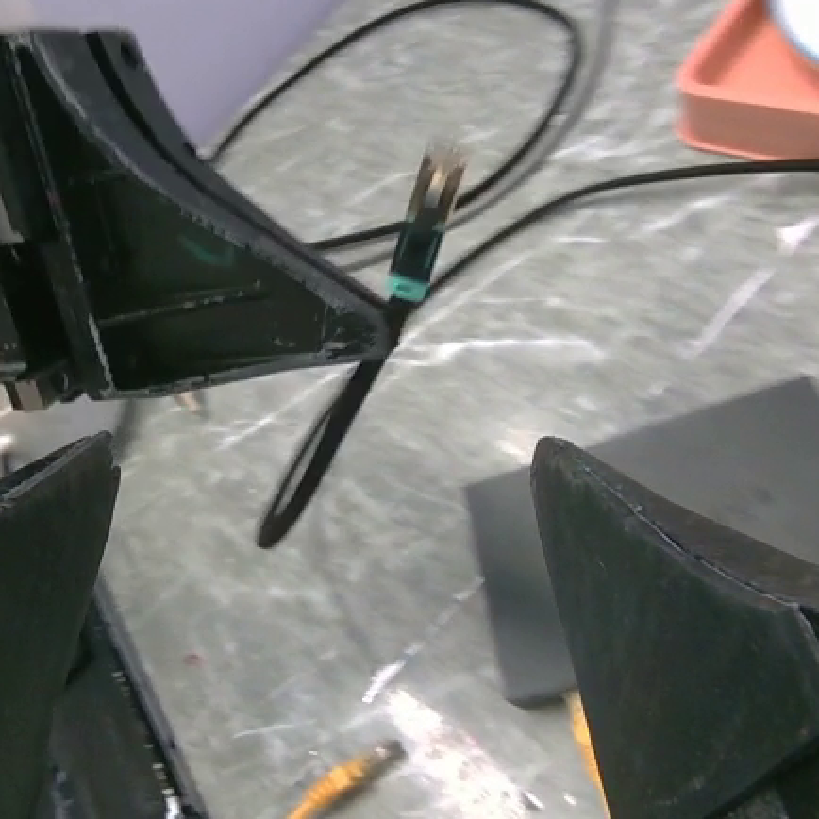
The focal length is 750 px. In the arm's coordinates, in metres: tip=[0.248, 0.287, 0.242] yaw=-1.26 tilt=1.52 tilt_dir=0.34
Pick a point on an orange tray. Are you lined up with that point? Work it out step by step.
Orange tray: pixel (753, 100)
Going straight down, the gripper lands at: (613, 689)
Offset right in the picture ≈ 0.136 m
Offset up in the picture ≈ 0.259 m
Picture right, in the arm's axes = (cos(yaw), sin(yaw)) = (cos(-1.26), sin(-1.26)) = (0.306, -0.952)
Picture up, in the arm's axes = (-sin(yaw), cos(yaw)) = (0.952, 0.306)
Move = offset right · picture right + offset up · picture up = 0.136 · (0.306, -0.952) + 0.259 · (0.952, 0.306) = (0.288, -0.050) m
Goal = tip + move = (0.248, 0.287) + (0.288, -0.050) = (0.536, 0.237) m
Distance to move = √(0.288² + (-0.050)²) = 0.292 m
Lined up (within 0.02 m)? 0.292 ≥ 0.02, so no
